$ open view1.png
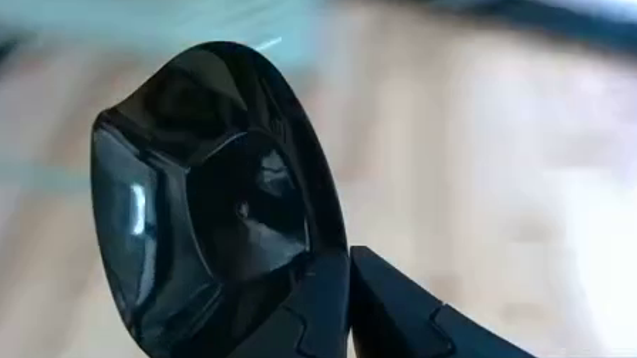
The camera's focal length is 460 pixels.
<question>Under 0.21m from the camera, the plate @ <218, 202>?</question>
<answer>yes</answer>
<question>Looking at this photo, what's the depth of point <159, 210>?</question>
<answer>0.141m</answer>
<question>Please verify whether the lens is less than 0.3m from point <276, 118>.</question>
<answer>yes</answer>
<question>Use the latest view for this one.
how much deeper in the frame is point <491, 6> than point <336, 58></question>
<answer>0.089m</answer>
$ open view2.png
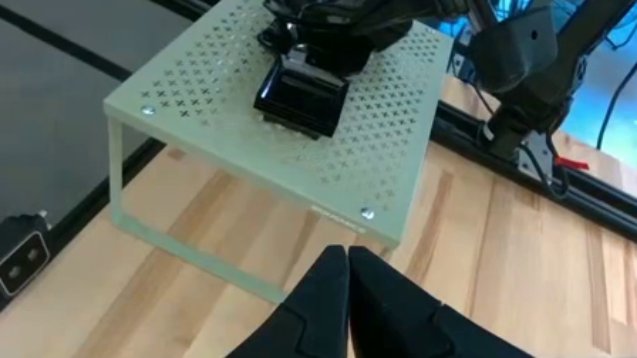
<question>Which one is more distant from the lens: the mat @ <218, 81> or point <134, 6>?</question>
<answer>point <134, 6></answer>
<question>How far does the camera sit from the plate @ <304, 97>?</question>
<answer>0.353m</answer>
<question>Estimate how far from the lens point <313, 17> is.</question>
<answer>0.373m</answer>
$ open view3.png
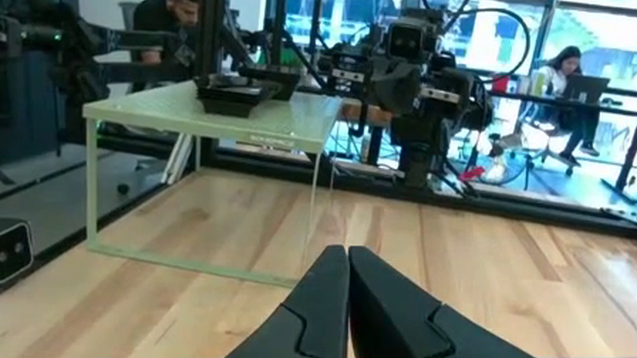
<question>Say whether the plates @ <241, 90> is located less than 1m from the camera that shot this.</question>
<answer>yes</answer>
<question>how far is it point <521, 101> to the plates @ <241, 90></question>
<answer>4.406m</answer>
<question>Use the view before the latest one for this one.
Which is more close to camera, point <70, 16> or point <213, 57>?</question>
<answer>point <213, 57></answer>
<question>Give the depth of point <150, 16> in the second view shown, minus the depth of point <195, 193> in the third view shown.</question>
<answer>1.440m</answer>
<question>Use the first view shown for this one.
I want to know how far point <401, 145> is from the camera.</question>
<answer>0.407m</answer>
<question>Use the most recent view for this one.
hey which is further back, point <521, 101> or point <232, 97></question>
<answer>point <521, 101></answer>
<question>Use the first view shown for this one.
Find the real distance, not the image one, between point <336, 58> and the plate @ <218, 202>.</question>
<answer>0.347m</answer>
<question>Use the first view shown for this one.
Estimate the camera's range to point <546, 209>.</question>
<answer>0.397m</answer>
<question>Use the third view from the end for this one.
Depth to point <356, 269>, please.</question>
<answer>0.091m</answer>
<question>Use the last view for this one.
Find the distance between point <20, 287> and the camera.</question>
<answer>0.396m</answer>
